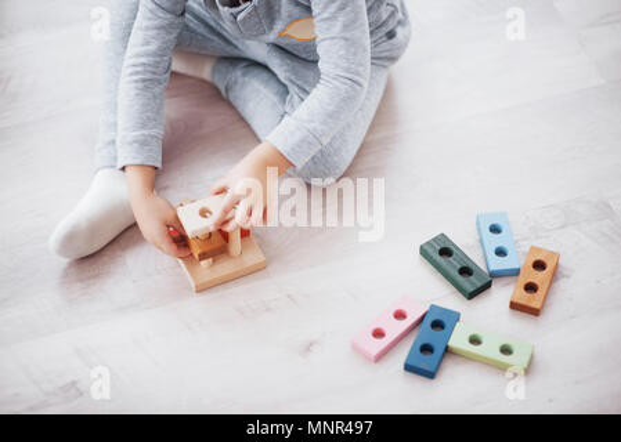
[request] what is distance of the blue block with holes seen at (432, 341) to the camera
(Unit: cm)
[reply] around 110.2 centimetres
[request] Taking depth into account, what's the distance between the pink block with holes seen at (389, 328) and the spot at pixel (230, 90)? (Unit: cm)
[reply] around 42.0 centimetres
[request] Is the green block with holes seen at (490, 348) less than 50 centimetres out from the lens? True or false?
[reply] false
